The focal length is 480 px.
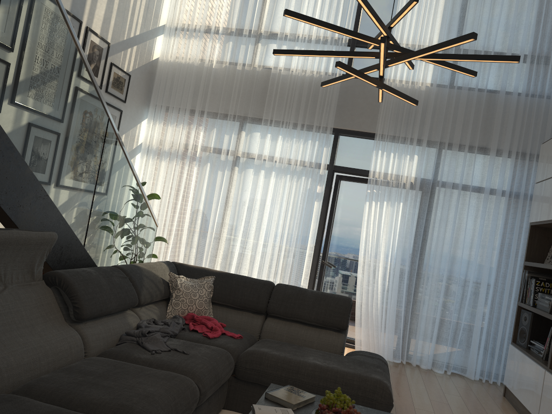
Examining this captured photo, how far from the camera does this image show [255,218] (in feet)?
18.7

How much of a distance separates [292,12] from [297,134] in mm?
3343

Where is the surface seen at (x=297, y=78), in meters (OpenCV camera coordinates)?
(0.26, -1.54, 5.71)

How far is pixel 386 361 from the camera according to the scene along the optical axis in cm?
364

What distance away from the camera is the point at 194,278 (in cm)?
387

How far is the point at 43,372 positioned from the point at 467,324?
4298mm

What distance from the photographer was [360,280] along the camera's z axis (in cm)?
516

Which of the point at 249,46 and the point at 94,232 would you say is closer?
the point at 94,232

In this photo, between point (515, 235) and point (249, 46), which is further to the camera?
point (249, 46)

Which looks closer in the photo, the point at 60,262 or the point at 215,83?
the point at 60,262

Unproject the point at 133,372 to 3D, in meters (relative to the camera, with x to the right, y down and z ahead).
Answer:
(-0.69, 0.80, 2.32)

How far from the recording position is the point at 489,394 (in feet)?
15.0

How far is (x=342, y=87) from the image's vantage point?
565 centimetres

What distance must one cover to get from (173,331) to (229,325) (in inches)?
28.5

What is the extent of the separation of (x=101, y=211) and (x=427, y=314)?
3.52 m

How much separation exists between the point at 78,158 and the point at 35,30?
804mm

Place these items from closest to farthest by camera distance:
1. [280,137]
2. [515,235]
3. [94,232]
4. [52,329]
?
1. [52,329]
2. [94,232]
3. [515,235]
4. [280,137]

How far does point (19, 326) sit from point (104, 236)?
124 cm

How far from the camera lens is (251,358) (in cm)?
306

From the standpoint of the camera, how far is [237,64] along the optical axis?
575 centimetres

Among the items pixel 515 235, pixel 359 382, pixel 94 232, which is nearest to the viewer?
pixel 359 382

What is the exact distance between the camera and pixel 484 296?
16.4ft

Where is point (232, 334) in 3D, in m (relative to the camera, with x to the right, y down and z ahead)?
(-0.31, 0.91, 3.41)
